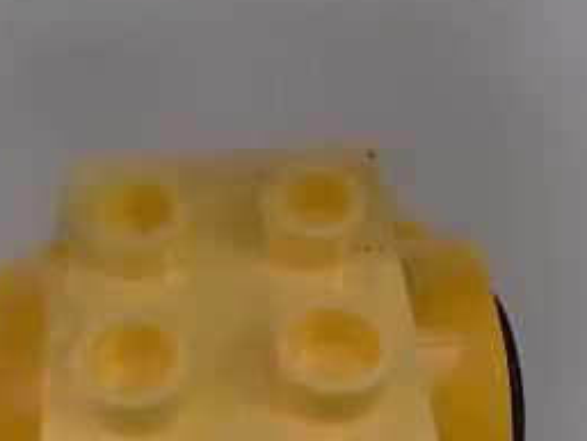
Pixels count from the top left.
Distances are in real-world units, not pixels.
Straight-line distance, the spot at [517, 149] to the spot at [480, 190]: 1.1 cm.
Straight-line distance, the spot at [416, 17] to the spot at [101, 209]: 10.0 cm.
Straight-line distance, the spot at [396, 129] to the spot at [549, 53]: 3.4 cm.
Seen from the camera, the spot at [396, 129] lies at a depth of 15.4 cm.
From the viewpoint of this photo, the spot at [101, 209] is 8.9 cm away.
